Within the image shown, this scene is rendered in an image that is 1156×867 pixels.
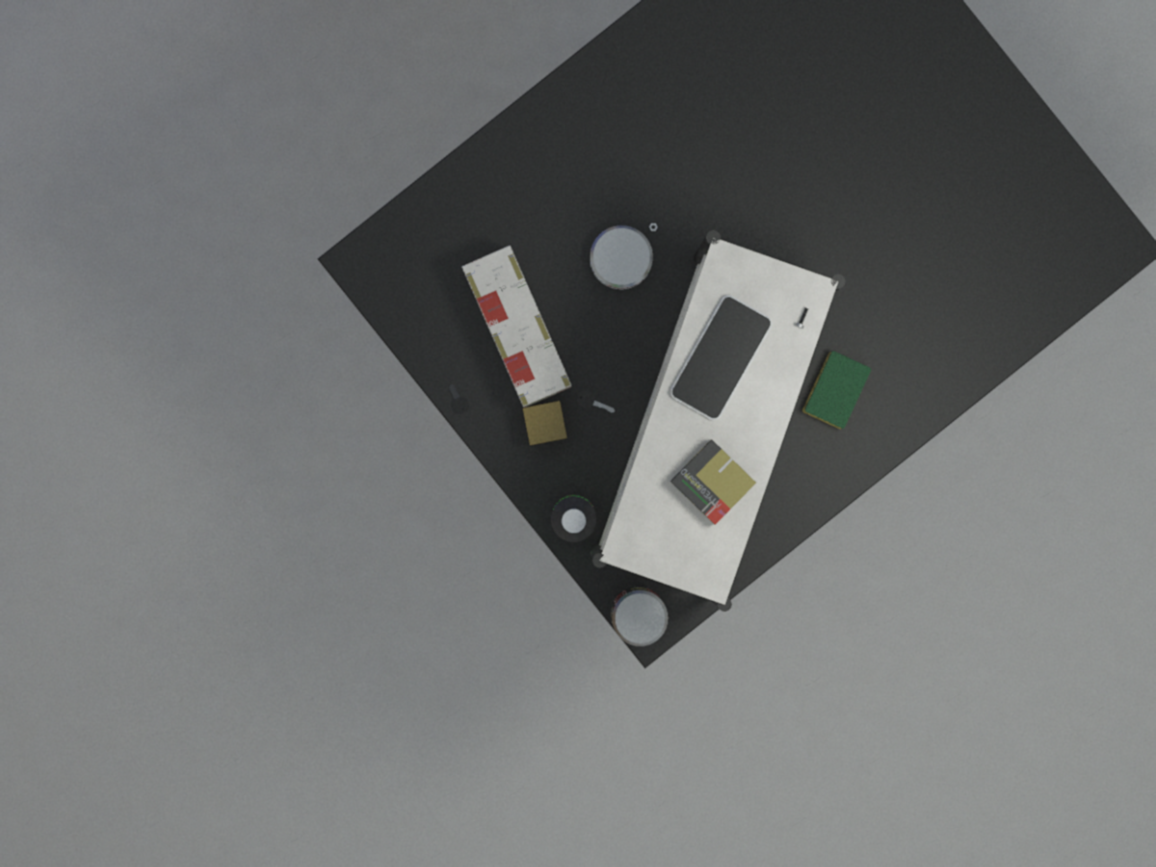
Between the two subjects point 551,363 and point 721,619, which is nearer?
point 551,363

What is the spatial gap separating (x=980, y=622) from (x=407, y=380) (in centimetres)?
105.9

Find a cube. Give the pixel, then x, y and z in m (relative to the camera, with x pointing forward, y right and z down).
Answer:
(544, 423), at (3.256, -0.045, -0.014)

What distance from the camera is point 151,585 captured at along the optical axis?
4.098m

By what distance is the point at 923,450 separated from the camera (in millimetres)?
4105

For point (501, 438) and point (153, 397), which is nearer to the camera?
point (501, 438)

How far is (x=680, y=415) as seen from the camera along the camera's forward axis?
300.0cm

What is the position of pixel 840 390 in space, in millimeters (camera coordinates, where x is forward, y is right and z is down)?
(3271, 357, -58)

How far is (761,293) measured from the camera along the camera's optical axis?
3.002m

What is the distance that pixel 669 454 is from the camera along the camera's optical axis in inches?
118.09

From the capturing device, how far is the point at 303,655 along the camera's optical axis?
409.8 centimetres

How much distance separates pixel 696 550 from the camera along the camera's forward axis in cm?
299.8

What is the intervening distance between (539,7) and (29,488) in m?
1.197

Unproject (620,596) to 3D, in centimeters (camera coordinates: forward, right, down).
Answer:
(322.0, 5.7, 21.8)

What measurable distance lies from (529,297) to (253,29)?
1121mm

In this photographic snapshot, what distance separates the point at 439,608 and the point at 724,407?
1.228 meters

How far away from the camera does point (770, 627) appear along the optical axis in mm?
4101

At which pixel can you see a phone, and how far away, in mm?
(721,357), 2993 mm

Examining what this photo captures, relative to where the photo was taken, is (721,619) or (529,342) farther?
(721,619)
